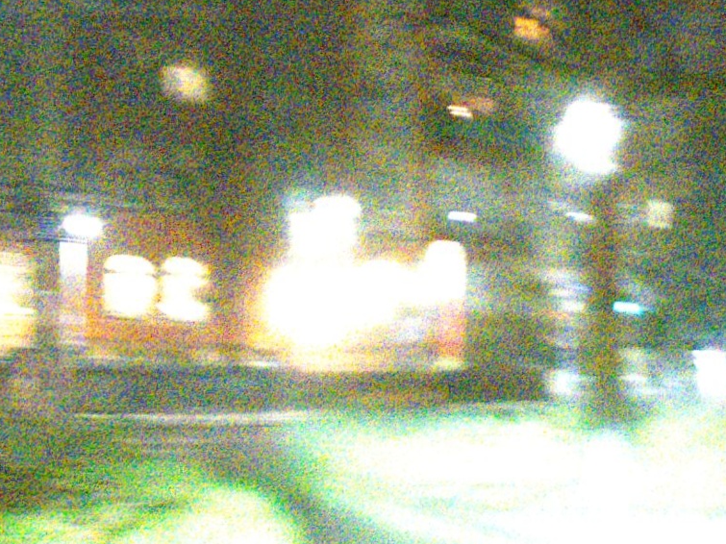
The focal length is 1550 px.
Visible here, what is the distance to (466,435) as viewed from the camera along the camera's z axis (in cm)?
1568

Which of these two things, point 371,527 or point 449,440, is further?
point 449,440

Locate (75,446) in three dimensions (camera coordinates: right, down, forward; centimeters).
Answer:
(-199, 117, 1125)

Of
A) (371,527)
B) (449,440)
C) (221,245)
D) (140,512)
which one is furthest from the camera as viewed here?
(221,245)

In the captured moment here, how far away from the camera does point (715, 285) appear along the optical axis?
66.8m

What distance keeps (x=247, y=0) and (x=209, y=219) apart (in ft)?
161

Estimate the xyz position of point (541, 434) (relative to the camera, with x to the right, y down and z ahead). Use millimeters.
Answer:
(1734, 1519, 15089)

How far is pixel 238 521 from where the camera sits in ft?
29.3

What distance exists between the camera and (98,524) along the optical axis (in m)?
8.21

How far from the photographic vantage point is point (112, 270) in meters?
62.3

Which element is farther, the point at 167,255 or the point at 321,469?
the point at 167,255

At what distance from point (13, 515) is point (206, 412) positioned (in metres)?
19.2

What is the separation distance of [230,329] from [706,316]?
21.9 metres

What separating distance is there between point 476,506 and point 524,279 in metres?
55.5

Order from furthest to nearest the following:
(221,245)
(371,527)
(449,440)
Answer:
(221,245) → (449,440) → (371,527)

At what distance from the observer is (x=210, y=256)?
203ft

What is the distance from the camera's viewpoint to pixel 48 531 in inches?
307

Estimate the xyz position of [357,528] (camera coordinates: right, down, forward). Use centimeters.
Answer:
(-5, 197, 1256)

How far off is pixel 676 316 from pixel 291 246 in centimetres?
1840

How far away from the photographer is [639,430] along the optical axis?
50.9 feet

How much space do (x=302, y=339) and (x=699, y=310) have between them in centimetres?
1892

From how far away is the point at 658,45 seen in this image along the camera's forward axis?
1077cm

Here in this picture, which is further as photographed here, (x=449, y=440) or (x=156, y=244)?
(x=156, y=244)
